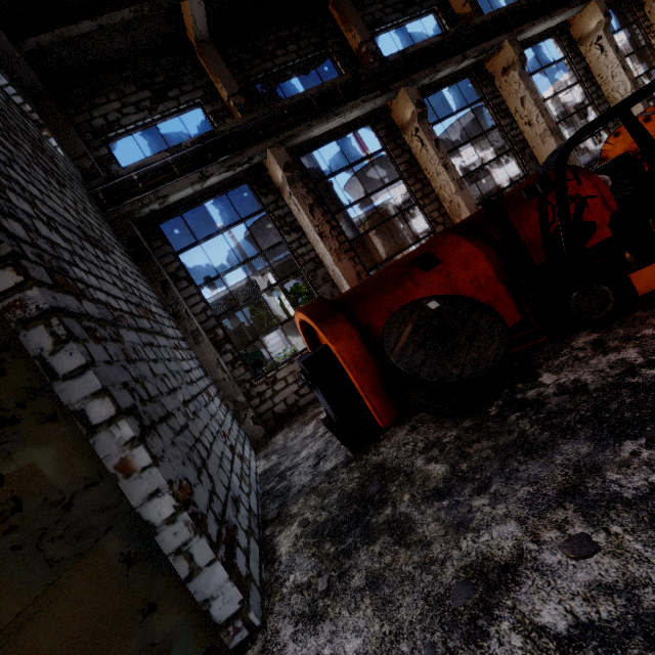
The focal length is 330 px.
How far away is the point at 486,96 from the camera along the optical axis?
38.0 feet

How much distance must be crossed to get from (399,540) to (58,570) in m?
2.58

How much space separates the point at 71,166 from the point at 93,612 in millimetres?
8681

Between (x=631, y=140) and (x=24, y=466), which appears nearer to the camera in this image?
(x=24, y=466)

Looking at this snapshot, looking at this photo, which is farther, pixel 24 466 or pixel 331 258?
pixel 331 258

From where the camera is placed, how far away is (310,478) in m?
5.09

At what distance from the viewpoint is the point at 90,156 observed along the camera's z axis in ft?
27.0

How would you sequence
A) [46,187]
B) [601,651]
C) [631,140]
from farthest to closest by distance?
[631,140]
[46,187]
[601,651]

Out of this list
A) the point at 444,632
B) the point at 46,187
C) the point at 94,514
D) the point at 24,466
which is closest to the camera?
the point at 444,632

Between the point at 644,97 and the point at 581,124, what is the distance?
48090 millimetres

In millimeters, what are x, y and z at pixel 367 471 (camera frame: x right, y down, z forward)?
(536, 1905, 4340)

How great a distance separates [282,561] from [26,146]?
21.9ft

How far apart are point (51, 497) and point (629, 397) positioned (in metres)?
4.67

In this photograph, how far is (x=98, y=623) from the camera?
213 centimetres

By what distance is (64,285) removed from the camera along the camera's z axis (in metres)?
3.18

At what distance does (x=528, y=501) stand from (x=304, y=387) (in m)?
7.17

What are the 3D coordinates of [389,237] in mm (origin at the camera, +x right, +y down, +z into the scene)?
(6529, -9442, 34531)

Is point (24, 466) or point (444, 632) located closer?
point (444, 632)

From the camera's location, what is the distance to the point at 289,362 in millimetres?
9297

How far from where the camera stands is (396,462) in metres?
4.18

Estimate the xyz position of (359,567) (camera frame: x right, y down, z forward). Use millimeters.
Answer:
(292, 2176, 2969)

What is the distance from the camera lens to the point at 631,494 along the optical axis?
84.8 inches

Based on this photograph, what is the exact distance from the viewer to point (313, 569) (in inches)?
128
